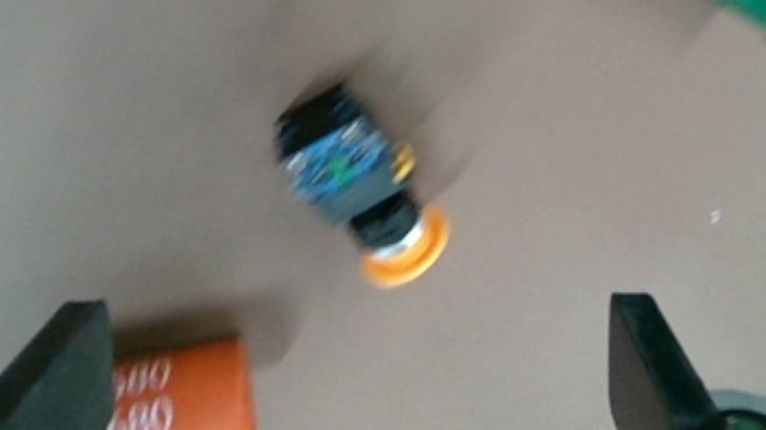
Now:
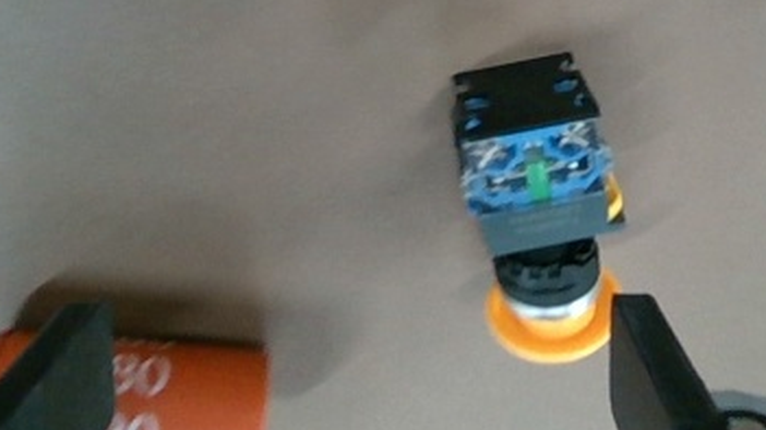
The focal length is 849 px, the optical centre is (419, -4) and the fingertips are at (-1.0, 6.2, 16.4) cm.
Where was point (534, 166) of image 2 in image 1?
[332, 162]
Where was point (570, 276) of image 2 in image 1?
[394, 221]
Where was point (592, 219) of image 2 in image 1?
[385, 182]
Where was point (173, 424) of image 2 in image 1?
[182, 401]
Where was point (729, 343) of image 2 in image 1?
[566, 230]
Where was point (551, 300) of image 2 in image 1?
[390, 240]
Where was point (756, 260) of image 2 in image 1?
[550, 169]
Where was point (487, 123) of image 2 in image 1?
[295, 144]
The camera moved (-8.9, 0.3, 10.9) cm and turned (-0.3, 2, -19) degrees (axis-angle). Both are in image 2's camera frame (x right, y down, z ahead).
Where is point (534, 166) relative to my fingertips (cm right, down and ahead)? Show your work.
Match in image 1: (332, 162)
Lens distortion: small
Without the rotation = (332, 162) rotated by (0.3, -2, 19) degrees = (254, 116)
Parallax in x = 254 - 534 = -280 px
Pixels from centre = 254 - 419 = -165 px
Depth = (focal length * move right - pixels from centre * move ahead) / parallax = (849 * (-8.9) - (-165) * 10.9) / (-280) = (-7556.1 - (-1798.5)) / (-280) = -5757.6 / (-280) = 20.6 cm
Right of the camera = (x - centre x) * depth / focal length = (534 - 419) * 20.6 / 849 = 2.8 cm
Down from the camera = (y - centre y) * depth / focal length = (166 - (-4)) * 20.6 / 849 = 4.1 cm
From the fingertips = (right, down, depth) - fingertips = (2.8, 4.1, 20.6) - (-1.0, 6.2, 16.4) = (3.8, -2.1, 4.2) cm
If I closed now, would that point be between the fingertips? no
